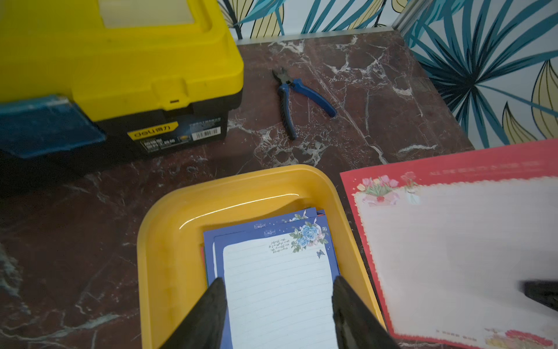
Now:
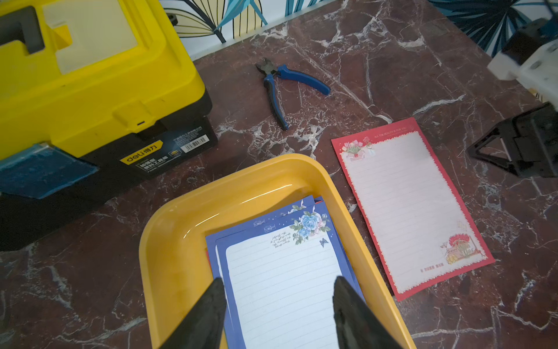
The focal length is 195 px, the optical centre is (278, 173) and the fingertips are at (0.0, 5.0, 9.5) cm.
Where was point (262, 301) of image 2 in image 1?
[255, 305]
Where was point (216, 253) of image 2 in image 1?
[213, 251]
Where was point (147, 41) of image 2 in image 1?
[204, 22]
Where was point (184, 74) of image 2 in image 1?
[231, 65]
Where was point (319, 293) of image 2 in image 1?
[311, 302]
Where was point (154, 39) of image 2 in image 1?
[213, 23]
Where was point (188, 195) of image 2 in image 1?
[199, 186]
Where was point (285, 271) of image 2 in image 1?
[281, 277]
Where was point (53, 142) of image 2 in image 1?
[74, 98]
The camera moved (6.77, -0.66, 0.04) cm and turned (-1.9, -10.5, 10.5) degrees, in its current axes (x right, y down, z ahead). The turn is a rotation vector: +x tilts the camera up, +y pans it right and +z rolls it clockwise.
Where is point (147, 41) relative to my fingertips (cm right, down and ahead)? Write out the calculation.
In image 1: (204, 22)
Lens distortion: small
With the camera's turn undone = (204, 22) rotated by (1.9, 10.5, -10.5) degrees = (216, 34)
Shift in x = 216 − 147 = 69 px
Pixels from centre = 216 − 278 = -62 px
Depth = (focal length × move right − pixels from centre × move ahead) / shift = (195 × 6.77 − (-62) × 0.04) / 69 = (1320.15 − (-2.48)) / 69 = 1322.63 / 69 = 19.2 cm
Right of the camera ≈ -13.0 cm
Down from the camera ≈ -12.2 cm
From the fingertips = (right, down, depth) − fingertips = (-13.0, -12.2, 19.2) − (0.0, 5.0, 9.5) = (-13.0, -17.2, 9.7) cm
Is that point where the fingertips would close? no
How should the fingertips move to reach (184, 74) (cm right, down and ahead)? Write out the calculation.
In image 1: (231, 65)
Lens distortion: small
With the camera's turn undone = (231, 65) rotated by (1.9, 10.5, -10.5) degrees = (248, 68)
Shift in x = 248 − 184 = 64 px
Pixels from centre = 248 − 278 = -30 px
Depth = (focal length × move right − pixels from centre × move ahead) / shift = (195 × 6.77 − (-30) × 0.04) / 64 = (1320.15 − (-1.2)) / 64 = 1321.35 / 64 = 20.6 cm
Right of the camera ≈ -10.0 cm
Down from the camera ≈ -9.7 cm
From the fingertips = (right, down, depth) − fingertips = (-10.0, -9.7, 20.6) − (0.0, 5.0, 9.5) = (-10.0, -14.7, 11.1) cm
Is that point where the fingertips would close? no
